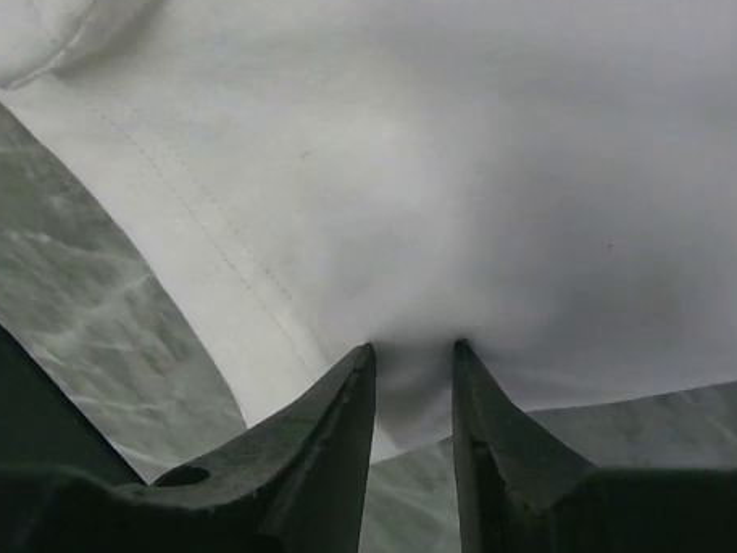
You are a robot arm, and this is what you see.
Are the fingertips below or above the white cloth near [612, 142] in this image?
below
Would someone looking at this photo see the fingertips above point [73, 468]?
yes
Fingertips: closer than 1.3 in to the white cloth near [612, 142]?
no
